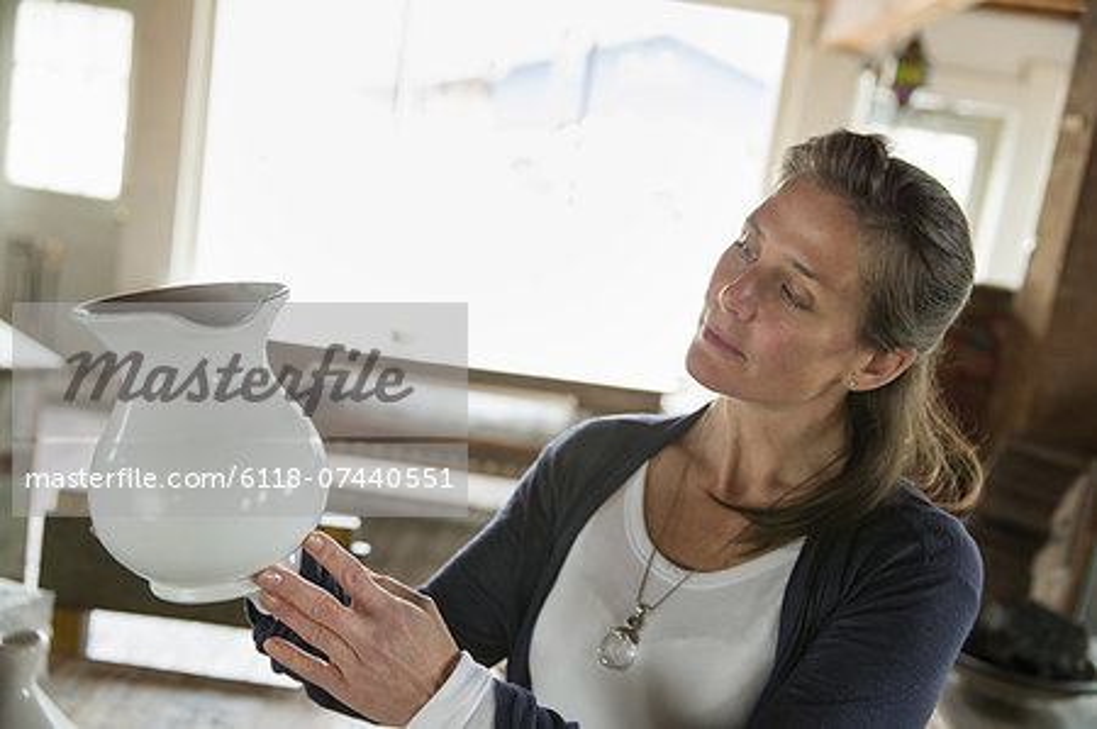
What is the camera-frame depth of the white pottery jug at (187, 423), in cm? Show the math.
Edges: (201, 284), (201, 603)
True size across the line of sight ≈ 22.5 cm
Size in the image = 603 - 284 = 319 px
Focal length ≈ 1090 px
Depth = focal length · true size / size in the image = 1090 · 22.5 / 319 = 76.9 cm
